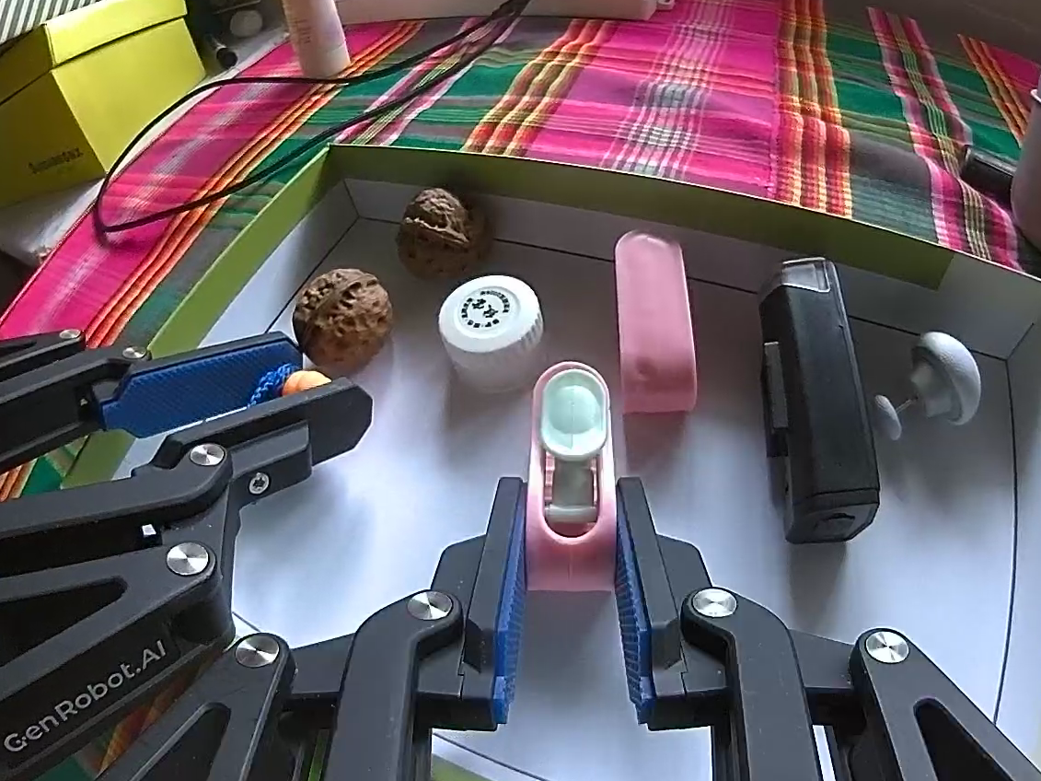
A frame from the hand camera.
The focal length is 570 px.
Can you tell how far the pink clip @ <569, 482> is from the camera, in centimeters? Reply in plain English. Along the camera's viewing axis, the pink clip @ <569, 482> is 11.4 cm out.
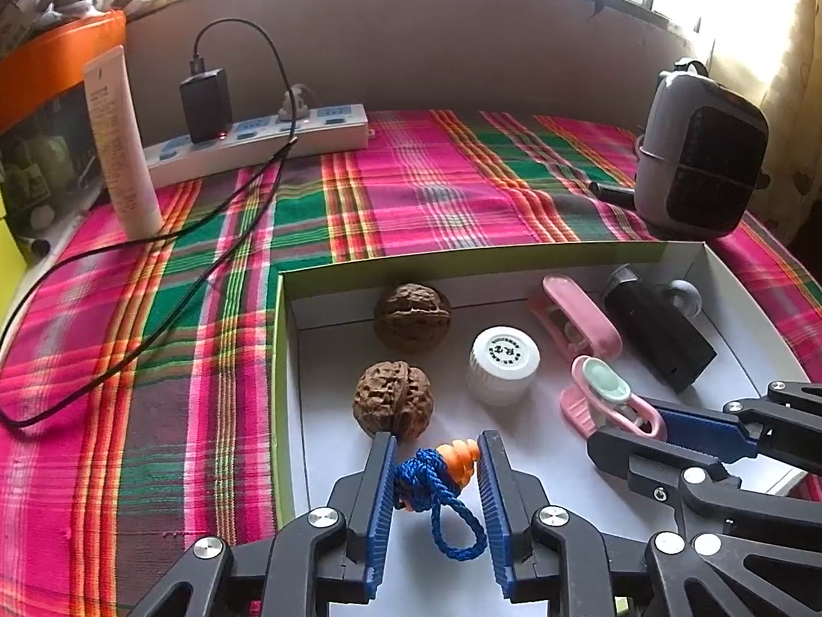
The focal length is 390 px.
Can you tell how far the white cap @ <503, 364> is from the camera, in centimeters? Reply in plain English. Along the camera's viewing axis, the white cap @ <503, 364> is 14.4 cm out.
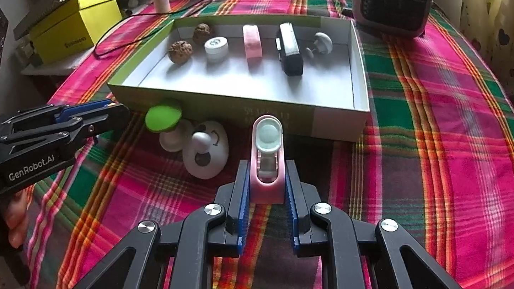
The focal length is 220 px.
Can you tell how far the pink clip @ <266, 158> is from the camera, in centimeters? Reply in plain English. Along the camera's viewing axis, the pink clip @ <266, 158> is 11.3 cm out.
